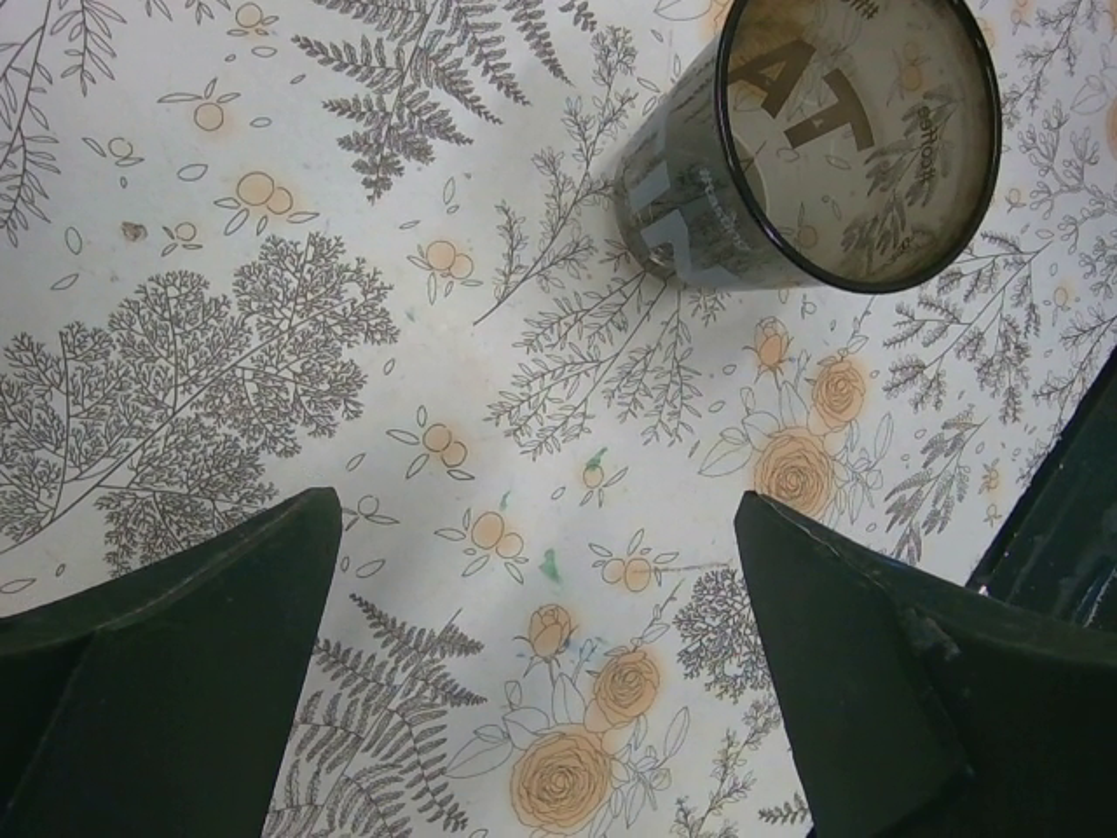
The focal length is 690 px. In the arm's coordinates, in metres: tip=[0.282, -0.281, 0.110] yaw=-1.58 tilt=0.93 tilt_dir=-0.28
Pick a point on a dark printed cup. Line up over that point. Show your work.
Dark printed cup: at (824, 149)
Going straight down, the gripper lands at: (452, 479)
Offset right in the picture ≈ 0.117 m
Offset up in the picture ≈ 0.111 m
Picture right, in the arm's axes = (cos(yaw), sin(yaw)) = (cos(-1.58), sin(-1.58)) = (-0.009, -1.000)
Picture up, in the arm's axes = (-sin(yaw), cos(yaw)) = (1.000, -0.009)
Move = offset right * picture right + offset up * picture up = 0.117 * (-0.009, -1.000) + 0.111 * (1.000, -0.009) = (0.110, -0.118) m
New position = tip + move = (0.282, -0.281) + (0.110, -0.118) = (0.392, -0.399) m
Length of the move = sqrt(0.110^2 + (-0.118)^2) = 0.161 m
Lined up before the move (within 0.02 m)? 0.161 >= 0.02, so no
